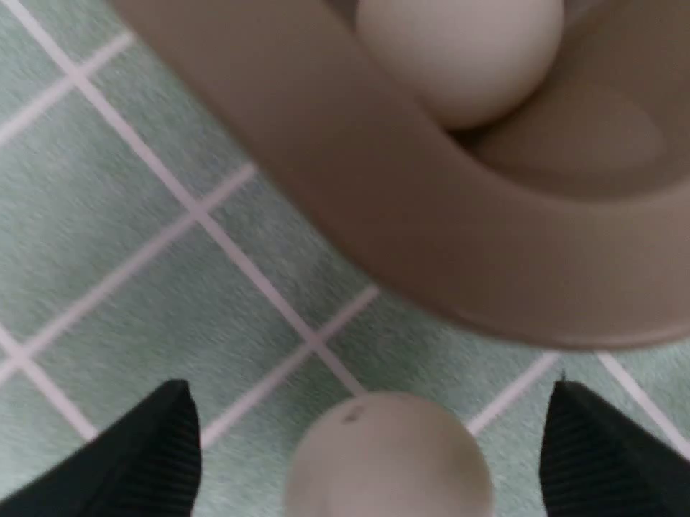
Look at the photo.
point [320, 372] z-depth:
5.8 inches
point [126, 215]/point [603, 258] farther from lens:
Point [126, 215]
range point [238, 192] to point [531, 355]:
3.1 inches
